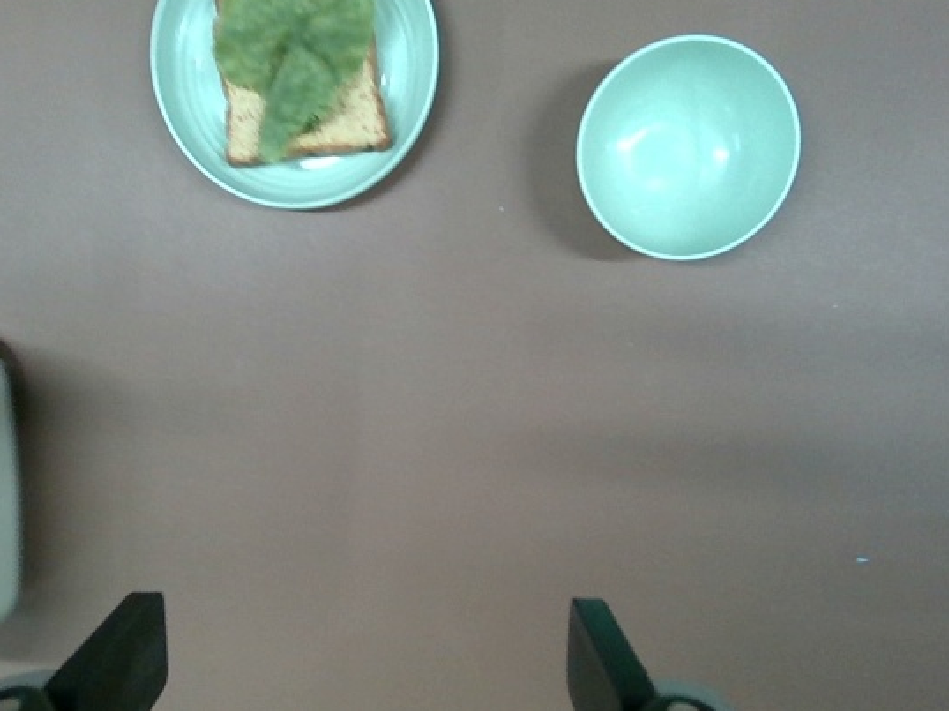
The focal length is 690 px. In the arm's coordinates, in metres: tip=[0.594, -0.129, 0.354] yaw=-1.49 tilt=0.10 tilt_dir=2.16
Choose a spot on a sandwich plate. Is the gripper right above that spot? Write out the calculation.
Sandwich plate: pixel (184, 73)
Where the gripper would land: (437, 394)
Error right in the picture ~ -0.177 m
Error up in the picture ~ 0.236 m
Picture right, in the arm's axes = (cos(yaw), sin(yaw)) = (cos(-1.49), sin(-1.49)) = (0.081, -0.997)
Picture up, in the arm's axes = (-sin(yaw), cos(yaw)) = (0.997, 0.081)
Move = error right * picture right + error up * picture up = -0.177 * (0.081, -0.997) + 0.236 * (0.997, 0.081) = (0.221, 0.196) m
Target = tip + move = (0.594, -0.129) + (0.221, 0.196) = (0.815, 0.067) m
Length of the move = sqrt(0.221**2 + 0.196**2) = 0.295 m
Lined up (within 0.02 m)? 0.295 >= 0.02, so no
